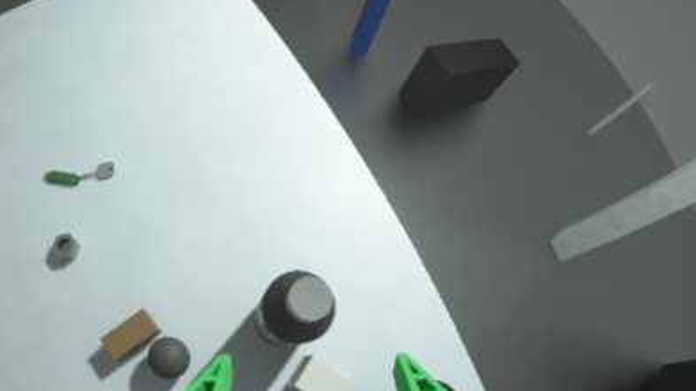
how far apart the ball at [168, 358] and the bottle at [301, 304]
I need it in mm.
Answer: Roughly 137 millimetres in a straight line.
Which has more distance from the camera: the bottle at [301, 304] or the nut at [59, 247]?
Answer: The nut lies farther out.
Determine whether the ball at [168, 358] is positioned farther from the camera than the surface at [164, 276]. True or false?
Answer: false
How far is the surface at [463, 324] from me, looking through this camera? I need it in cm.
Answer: 144.4 centimetres or so.
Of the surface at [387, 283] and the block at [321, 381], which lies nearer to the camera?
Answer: Going with the block at [321, 381].
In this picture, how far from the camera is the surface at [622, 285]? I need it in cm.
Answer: Close to 192.1 centimetres.
